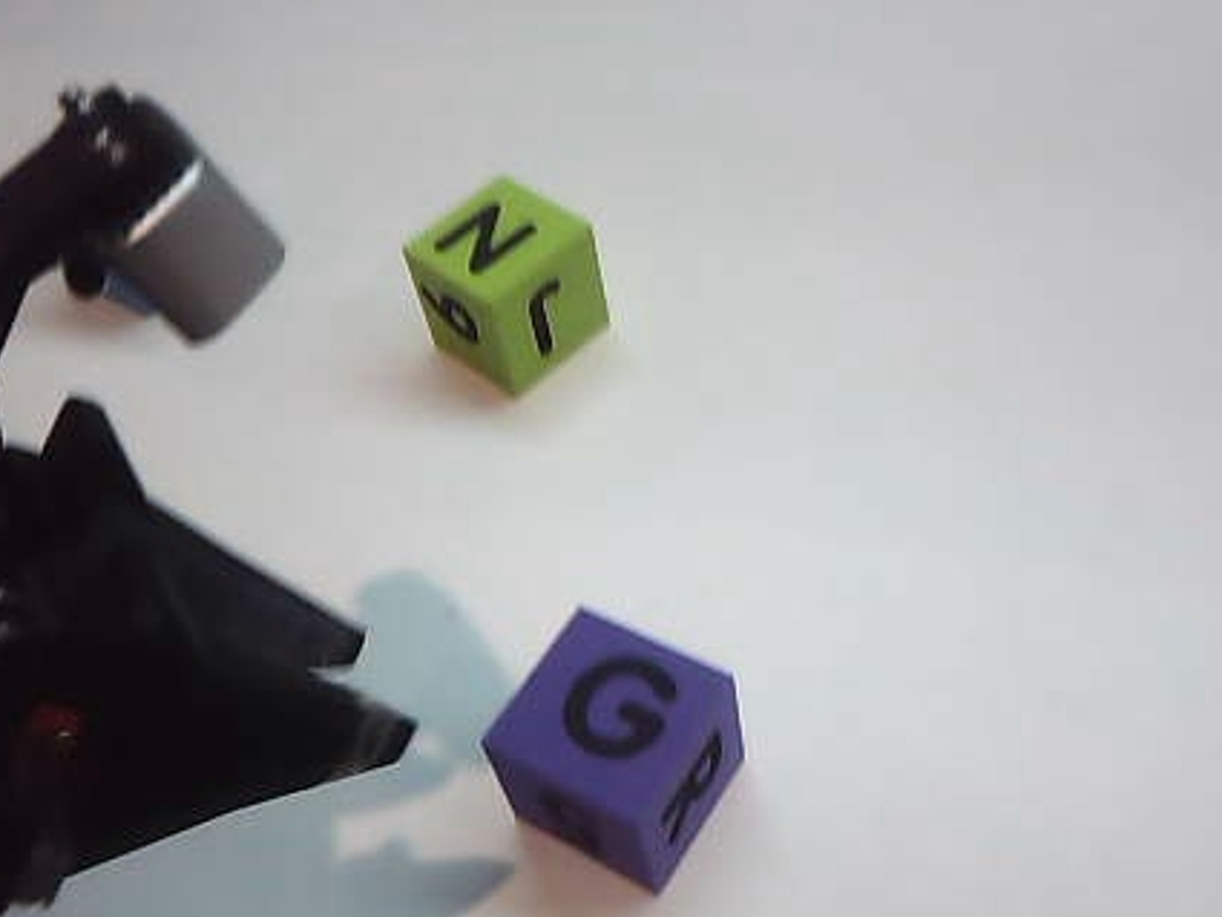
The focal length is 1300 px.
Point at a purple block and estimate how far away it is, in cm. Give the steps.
Location: (613, 751)
Opposite edges: (522, 689), (718, 797)
Size in pixels = √((718 - 522)² + (797 - 689)²) = 224 px
True size ≈ 6.5 cm
Distance from the camera = focal length · true size / size in pixels = 1300 · 6.5 / 224 = 37.7 cm
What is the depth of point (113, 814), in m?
0.246
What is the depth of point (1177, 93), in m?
0.537
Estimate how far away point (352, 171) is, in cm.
59.5
